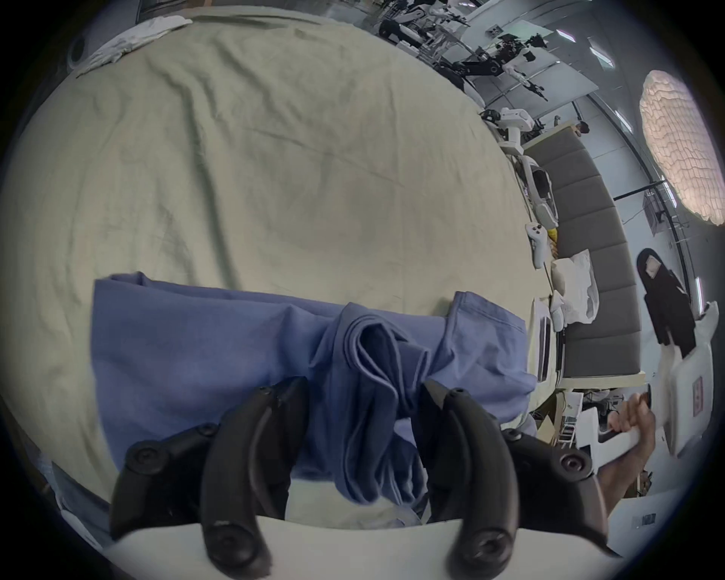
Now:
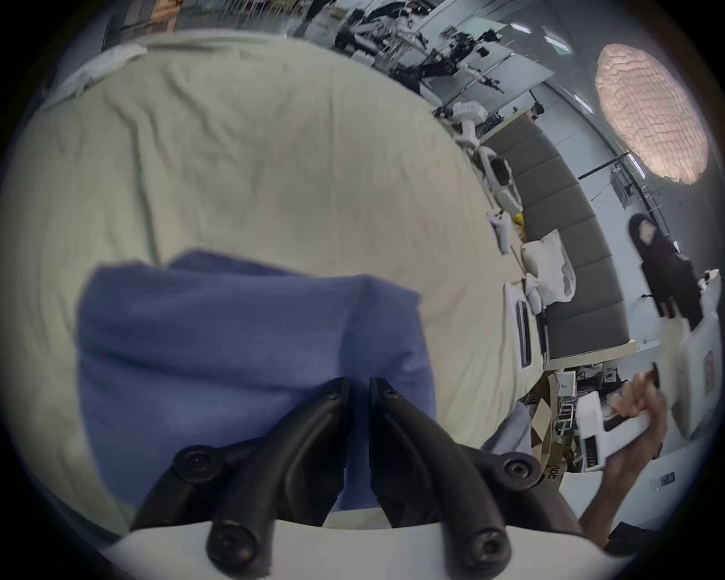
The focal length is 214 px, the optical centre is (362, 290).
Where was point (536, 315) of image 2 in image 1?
[557, 332]
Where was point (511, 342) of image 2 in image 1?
[531, 356]
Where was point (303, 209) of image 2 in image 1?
[371, 206]
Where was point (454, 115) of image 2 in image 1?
[502, 120]
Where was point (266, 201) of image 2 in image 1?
[336, 193]
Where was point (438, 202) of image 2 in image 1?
[486, 211]
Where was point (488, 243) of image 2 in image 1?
[524, 256]
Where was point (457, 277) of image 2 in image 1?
[497, 288]
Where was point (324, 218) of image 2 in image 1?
[390, 217]
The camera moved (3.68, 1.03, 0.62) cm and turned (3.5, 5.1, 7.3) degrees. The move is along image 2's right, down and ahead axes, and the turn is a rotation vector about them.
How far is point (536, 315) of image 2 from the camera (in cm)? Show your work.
Same point in image 1: (557, 332)
Lens distortion: too large to triangulate
Depth ≈ 54.6 cm
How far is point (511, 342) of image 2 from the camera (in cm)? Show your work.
Same point in image 1: (531, 356)
Lens distortion: too large to triangulate
Depth ≈ 36.3 cm
